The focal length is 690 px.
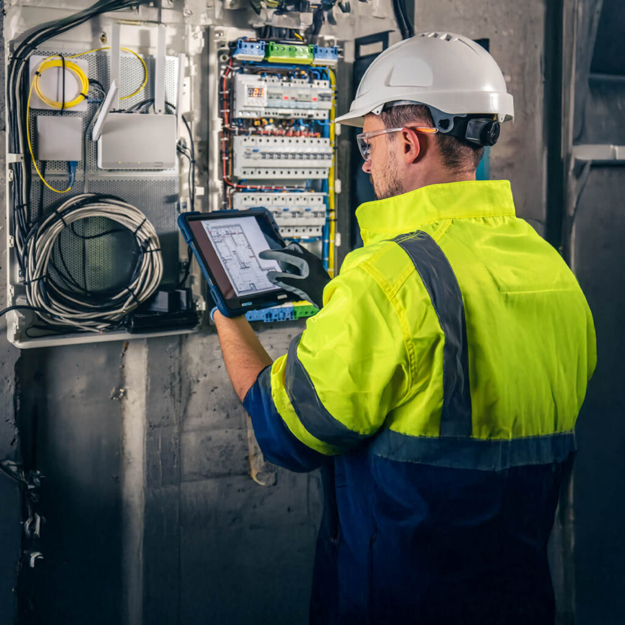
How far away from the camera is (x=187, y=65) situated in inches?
86.2

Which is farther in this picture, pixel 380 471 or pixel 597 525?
pixel 597 525

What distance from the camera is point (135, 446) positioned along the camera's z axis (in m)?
2.35

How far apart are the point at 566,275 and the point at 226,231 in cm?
94

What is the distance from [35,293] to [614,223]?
229 cm

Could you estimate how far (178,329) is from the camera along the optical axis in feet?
7.39

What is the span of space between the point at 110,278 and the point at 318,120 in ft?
2.92

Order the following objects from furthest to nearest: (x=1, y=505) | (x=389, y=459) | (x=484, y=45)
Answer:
(x=484, y=45) → (x=1, y=505) → (x=389, y=459)

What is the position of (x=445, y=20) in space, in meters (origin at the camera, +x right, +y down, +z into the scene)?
(0.49, -1.08, 2.55)

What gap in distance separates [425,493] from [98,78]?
5.12ft

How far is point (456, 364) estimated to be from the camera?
1186mm

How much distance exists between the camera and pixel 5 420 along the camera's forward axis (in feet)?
6.91

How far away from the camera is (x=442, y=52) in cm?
140

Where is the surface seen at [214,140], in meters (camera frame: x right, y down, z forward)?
(-0.32, -0.56, 2.25)

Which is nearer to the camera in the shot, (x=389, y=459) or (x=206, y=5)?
(x=389, y=459)

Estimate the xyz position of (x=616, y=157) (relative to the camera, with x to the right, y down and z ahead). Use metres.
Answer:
(1.26, -0.65, 2.87)

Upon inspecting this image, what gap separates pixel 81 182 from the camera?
210cm

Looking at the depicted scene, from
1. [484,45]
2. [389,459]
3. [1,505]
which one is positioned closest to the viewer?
[389,459]

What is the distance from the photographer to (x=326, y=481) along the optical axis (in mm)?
1514

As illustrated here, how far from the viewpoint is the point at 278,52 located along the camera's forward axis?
2.22 m

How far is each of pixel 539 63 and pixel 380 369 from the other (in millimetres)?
2055

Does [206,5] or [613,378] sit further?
[613,378]

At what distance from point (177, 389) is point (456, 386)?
140cm
